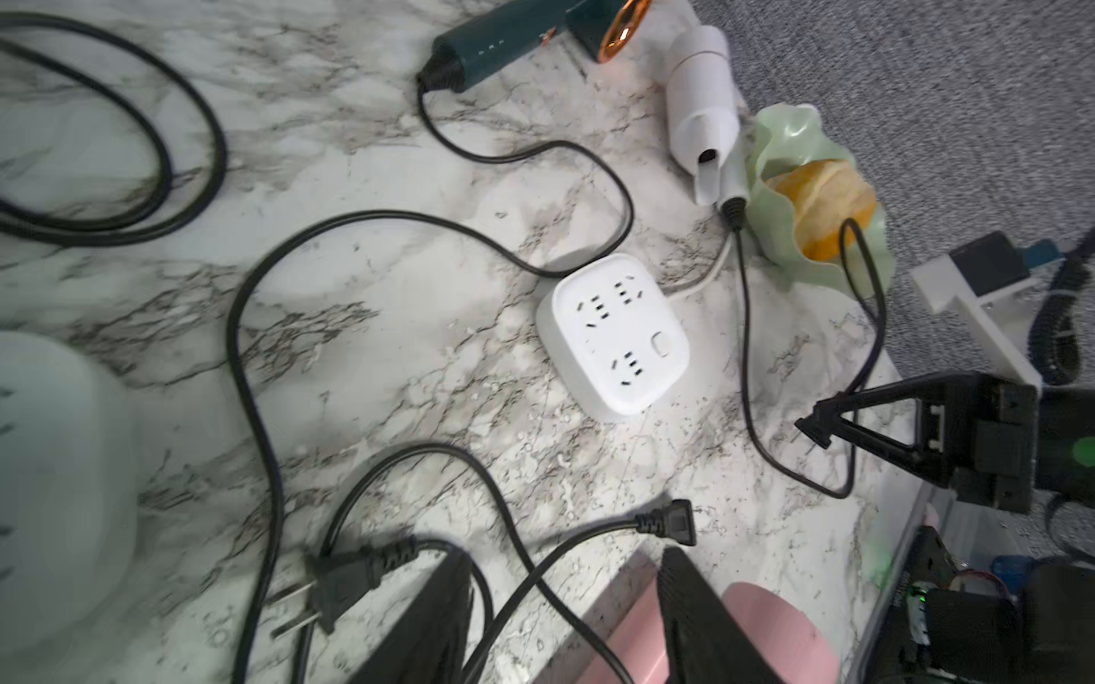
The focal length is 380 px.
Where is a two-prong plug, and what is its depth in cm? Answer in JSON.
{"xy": [344, 575], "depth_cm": 15.7}
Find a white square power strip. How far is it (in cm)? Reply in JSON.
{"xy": [610, 331], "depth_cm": 25.0}
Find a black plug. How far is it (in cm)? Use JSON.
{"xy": [667, 521], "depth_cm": 24.8}
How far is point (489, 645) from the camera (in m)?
0.182
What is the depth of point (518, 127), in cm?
30.7
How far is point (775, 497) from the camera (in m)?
0.320
